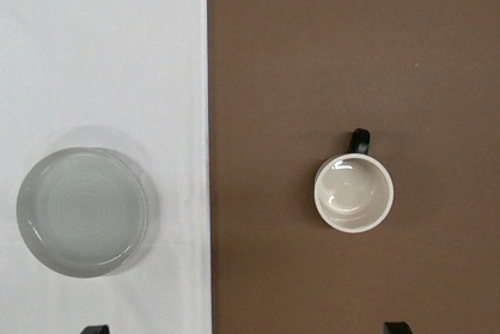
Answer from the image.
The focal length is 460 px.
the gray plate span across: 18.8 cm
Euclidean the white mug @ (352, 194)–the gray plate @ (84, 211): 37.6 cm
depth reading for the gray plate: 65.0 cm
estimated depth of the white mug: 63.8 cm
